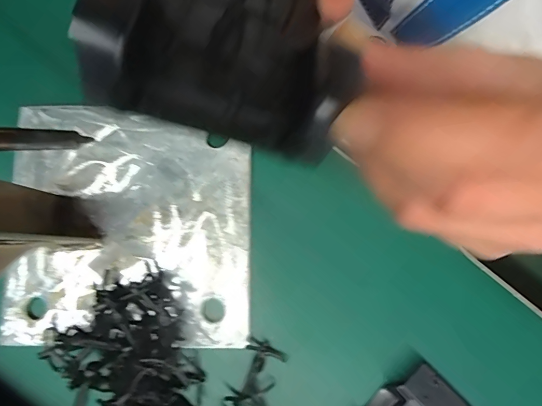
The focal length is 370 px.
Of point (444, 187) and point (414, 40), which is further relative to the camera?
point (414, 40)

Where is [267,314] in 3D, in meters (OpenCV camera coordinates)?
(-0.004, 0.091, 0.303)

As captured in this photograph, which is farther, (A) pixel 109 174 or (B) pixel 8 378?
(B) pixel 8 378

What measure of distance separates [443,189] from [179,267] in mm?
219

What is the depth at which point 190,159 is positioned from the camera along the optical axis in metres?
0.304

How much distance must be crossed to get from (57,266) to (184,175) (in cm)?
12.5

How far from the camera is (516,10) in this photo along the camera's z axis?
22.0cm

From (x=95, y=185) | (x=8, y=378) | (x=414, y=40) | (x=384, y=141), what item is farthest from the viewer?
(x=8, y=378)

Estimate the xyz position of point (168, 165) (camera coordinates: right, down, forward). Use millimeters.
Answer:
(-86, -31, 303)

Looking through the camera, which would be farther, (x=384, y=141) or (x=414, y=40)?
(x=414, y=40)

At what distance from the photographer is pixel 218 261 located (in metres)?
0.292

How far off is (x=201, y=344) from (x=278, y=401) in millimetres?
73

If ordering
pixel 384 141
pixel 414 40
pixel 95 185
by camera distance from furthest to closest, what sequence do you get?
1. pixel 95 185
2. pixel 414 40
3. pixel 384 141

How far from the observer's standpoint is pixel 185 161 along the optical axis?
304 millimetres

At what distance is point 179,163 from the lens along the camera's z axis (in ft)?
0.995

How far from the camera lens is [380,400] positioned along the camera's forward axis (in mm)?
289

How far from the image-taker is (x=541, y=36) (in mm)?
233

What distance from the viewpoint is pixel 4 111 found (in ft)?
2.732

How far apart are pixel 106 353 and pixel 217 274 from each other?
0.320 ft

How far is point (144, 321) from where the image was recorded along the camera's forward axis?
279 mm

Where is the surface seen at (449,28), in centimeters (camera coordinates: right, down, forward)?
(11.2, -11.1, 24.6)

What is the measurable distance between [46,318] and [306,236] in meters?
0.220

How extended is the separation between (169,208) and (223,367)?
0.133 metres
